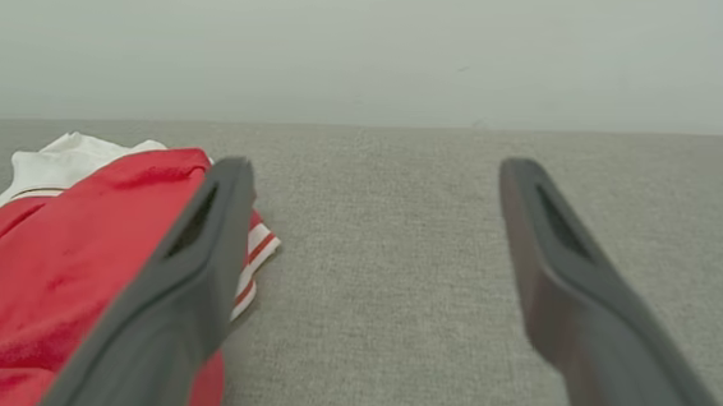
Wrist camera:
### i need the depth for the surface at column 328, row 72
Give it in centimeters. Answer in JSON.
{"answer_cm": 65.0}

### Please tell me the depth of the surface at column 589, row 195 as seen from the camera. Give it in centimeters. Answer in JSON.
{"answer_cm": 39.8}

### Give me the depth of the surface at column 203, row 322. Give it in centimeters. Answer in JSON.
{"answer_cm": 8.7}

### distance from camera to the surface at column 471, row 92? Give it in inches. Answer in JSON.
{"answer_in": 25.5}

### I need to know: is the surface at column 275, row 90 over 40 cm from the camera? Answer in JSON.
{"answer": true}

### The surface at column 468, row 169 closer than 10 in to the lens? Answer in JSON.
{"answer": false}

